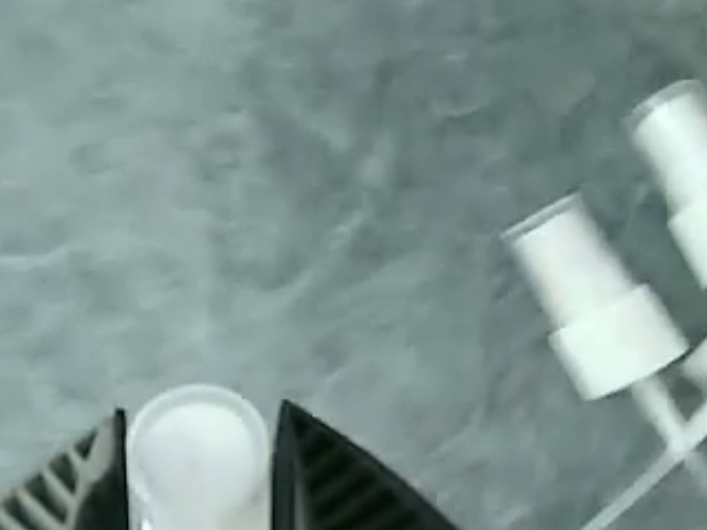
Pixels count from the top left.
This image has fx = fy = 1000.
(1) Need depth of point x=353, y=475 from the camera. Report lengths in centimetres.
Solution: 11.8 centimetres
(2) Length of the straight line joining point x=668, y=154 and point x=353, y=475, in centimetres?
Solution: 14.0 centimetres
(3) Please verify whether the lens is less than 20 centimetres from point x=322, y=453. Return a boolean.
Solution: true
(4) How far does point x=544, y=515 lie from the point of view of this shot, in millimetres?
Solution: 241 millimetres
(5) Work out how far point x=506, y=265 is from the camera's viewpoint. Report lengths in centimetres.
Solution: 24.1 centimetres
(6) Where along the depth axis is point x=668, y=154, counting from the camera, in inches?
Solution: 9.1 inches
